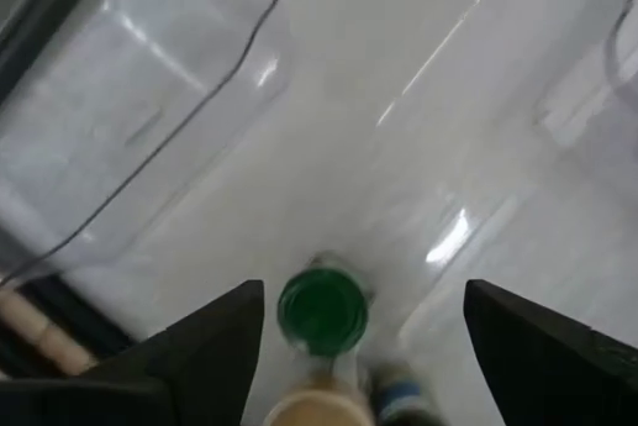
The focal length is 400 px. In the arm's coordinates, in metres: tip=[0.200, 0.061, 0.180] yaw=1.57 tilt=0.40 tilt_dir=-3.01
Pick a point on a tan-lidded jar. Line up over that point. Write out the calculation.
Tan-lidded jar: at (316, 419)
Where the gripper would land: (358, 264)
Error right in the image ≈ -0.021 m
Error up in the image ≈ -0.069 m
Image right, in the arm's axes = (cos(yaw), sin(yaw)) = (cos(1.57), sin(1.57)) = (0.001, 1.000)
Image up, in the arm's axes = (-sin(yaw), cos(yaw)) = (-1.000, 0.001)
Move = error right × image right + error up × image up = -0.021 × (0.001, 1.000) + (-0.069) × (-1.000, 0.001) = (0.069, -0.021) m
Target = tip + move = (0.200, 0.061) + (0.069, -0.021) = (0.269, 0.040) m
Length of the move = √(0.069² + (-0.021)²) = 0.072 m
Lined up before the move (within 0.02 m)? 0.072 ≥ 0.02, so no
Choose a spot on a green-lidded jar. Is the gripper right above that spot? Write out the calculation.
Green-lidded jar: at (325, 314)
Where the gripper would land: (358, 264)
Error right in the image ≈ -0.017 m
Error up in the image ≈ -0.019 m
Image right, in the arm's axes = (cos(yaw), sin(yaw)) = (cos(1.57), sin(1.57)) = (0.001, 1.000)
Image up, in the arm's axes = (-sin(yaw), cos(yaw)) = (-1.000, 0.001)
Move = error right × image right + error up × image up = -0.017 × (0.001, 1.000) + (-0.019) × (-1.000, 0.001) = (0.019, -0.017) m
Target = tip + move = (0.200, 0.061) + (0.019, -0.017) = (0.219, 0.044) m
Length of the move = √(0.019² + (-0.017)²) = 0.025 m
Lined up (within 0.02 m)? 0.025 ≥ 0.02, so no
